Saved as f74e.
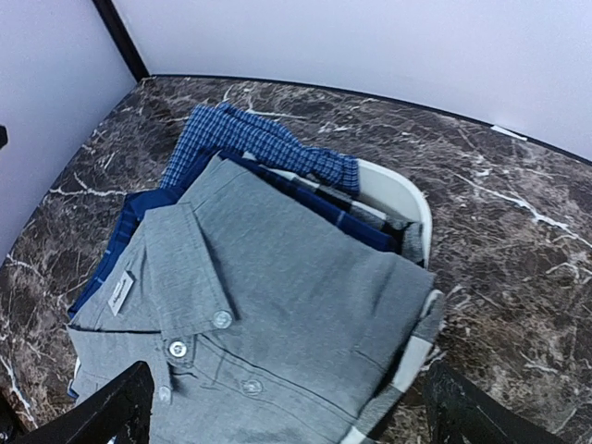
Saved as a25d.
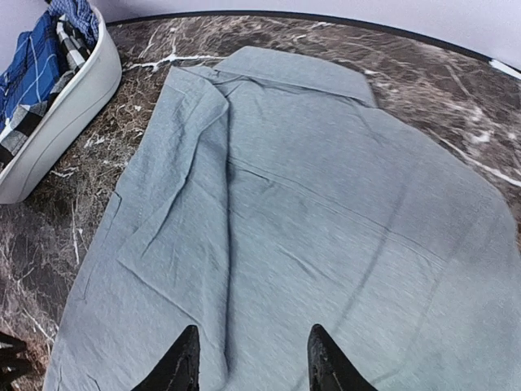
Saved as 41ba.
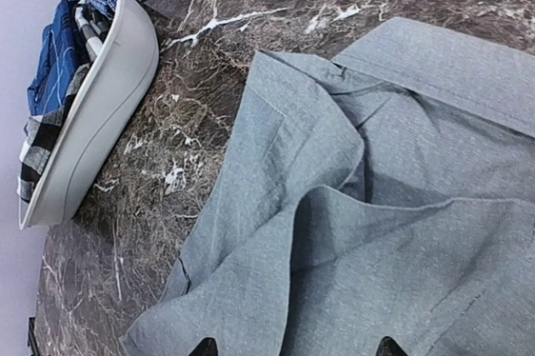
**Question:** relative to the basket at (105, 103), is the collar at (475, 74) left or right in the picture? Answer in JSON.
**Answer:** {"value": "right"}

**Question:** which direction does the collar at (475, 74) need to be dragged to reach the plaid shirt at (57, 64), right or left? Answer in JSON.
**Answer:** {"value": "left"}

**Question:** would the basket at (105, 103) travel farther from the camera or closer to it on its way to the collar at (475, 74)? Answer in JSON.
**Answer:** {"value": "closer"}

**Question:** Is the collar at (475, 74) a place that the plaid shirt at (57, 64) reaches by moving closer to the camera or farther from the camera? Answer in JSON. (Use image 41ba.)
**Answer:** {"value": "closer"}

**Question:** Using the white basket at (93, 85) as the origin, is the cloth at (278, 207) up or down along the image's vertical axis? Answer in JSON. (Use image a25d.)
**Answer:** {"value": "down"}

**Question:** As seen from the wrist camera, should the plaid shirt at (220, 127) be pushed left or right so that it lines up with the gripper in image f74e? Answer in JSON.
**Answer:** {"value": "right"}

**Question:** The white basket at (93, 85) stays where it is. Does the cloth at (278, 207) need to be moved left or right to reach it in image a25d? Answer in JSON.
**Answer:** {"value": "left"}

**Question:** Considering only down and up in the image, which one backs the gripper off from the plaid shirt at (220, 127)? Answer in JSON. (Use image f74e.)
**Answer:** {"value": "down"}

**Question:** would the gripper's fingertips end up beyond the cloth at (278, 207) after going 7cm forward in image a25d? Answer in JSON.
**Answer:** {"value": false}

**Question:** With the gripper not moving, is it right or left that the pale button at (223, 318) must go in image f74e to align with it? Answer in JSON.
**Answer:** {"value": "right"}

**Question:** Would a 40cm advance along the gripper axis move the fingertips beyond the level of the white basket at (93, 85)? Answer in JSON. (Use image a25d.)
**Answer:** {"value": true}

